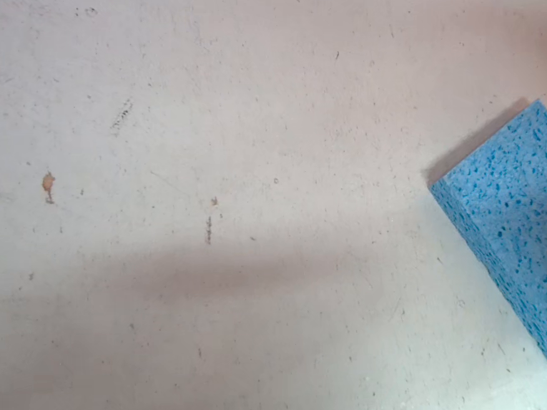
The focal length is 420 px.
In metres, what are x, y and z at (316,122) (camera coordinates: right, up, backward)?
(0.021, 0.035, -0.193)

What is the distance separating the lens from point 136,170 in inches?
7.11

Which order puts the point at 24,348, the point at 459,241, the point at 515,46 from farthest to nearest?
1. the point at 515,46
2. the point at 459,241
3. the point at 24,348

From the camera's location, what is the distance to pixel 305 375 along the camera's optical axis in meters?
0.166

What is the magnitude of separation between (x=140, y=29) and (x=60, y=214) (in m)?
0.078

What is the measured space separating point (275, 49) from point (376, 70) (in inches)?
1.95

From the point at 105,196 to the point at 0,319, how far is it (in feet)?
0.158

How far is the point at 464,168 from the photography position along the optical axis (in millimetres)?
177

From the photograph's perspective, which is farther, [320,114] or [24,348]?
[320,114]

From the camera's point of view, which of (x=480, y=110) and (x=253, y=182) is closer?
(x=253, y=182)

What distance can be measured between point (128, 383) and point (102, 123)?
0.092 m

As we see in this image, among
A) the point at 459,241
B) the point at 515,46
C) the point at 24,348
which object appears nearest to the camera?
the point at 24,348

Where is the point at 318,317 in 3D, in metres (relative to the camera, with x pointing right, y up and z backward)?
(0.020, -0.043, -0.172)

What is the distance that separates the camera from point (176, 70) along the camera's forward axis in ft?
0.632

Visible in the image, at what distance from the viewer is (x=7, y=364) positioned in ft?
0.530

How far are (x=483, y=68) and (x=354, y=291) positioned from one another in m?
0.137

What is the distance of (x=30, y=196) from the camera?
0.175m

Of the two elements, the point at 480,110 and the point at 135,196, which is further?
the point at 480,110

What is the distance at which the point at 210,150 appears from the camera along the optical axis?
18.5 centimetres

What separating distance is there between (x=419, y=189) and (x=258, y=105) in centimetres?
8.2

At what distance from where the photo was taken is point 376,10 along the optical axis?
8.34 inches

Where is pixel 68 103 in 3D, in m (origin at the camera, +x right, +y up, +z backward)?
(-0.074, 0.037, -0.185)

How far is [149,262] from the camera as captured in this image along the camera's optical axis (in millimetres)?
173
